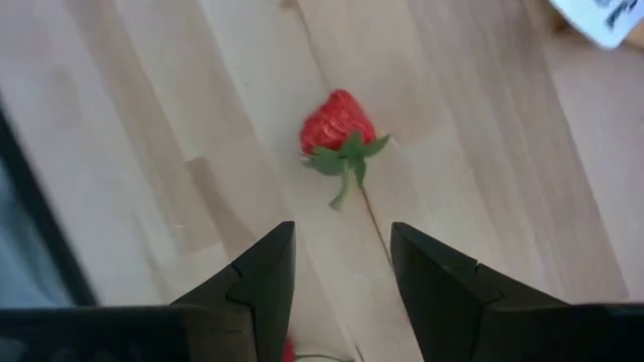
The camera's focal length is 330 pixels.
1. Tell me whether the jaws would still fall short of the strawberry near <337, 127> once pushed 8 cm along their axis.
no
